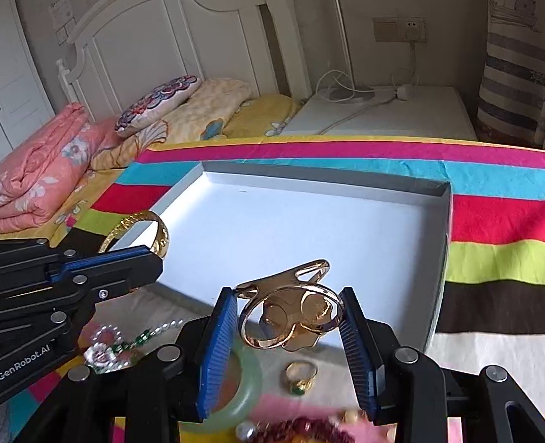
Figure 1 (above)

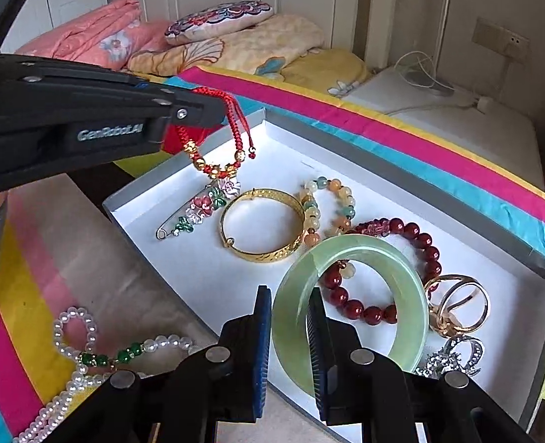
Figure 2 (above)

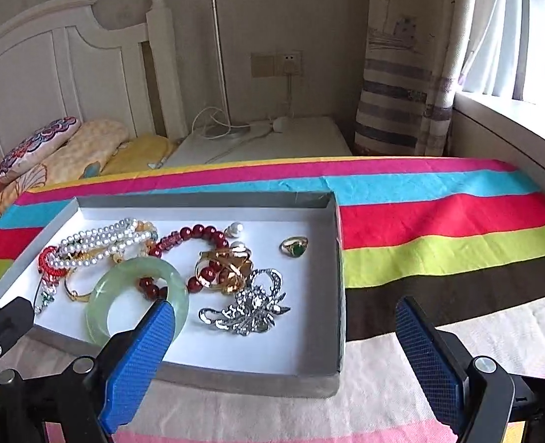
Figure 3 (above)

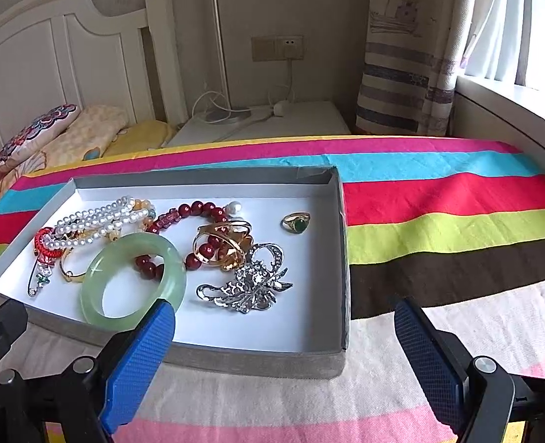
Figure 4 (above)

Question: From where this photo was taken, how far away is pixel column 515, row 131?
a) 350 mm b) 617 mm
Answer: a

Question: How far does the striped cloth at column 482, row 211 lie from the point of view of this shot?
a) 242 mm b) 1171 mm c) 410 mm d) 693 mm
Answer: a

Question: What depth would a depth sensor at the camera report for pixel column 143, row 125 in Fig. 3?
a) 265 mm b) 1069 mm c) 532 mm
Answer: b

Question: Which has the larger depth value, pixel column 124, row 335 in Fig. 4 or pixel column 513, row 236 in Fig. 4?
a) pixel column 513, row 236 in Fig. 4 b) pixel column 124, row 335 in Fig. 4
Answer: a

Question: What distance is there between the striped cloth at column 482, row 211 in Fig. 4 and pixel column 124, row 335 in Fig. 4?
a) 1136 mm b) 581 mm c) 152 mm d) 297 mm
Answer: d

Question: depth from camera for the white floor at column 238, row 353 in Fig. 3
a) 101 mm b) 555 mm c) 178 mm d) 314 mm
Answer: c

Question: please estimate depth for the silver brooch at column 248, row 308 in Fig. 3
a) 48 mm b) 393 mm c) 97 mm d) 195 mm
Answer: d

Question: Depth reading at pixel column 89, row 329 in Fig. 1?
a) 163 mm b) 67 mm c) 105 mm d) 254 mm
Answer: d

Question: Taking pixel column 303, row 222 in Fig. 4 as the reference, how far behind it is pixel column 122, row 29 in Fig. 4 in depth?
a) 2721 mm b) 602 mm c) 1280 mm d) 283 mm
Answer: b

